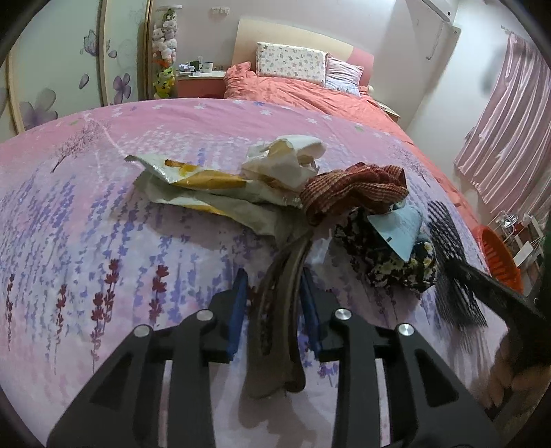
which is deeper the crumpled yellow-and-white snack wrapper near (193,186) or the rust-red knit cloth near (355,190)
I think the crumpled yellow-and-white snack wrapper.

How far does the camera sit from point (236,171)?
Estimated at 19.7 centimeters.

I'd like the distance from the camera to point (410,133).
241.4 centimeters or so.

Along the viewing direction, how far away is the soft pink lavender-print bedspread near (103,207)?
That's 13.8 centimeters.

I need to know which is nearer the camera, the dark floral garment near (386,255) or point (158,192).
Closer: the dark floral garment near (386,255)

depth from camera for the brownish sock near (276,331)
Estimated at 9.6 centimeters.

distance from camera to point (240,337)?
The camera is 10.7 centimeters from point (240,337).

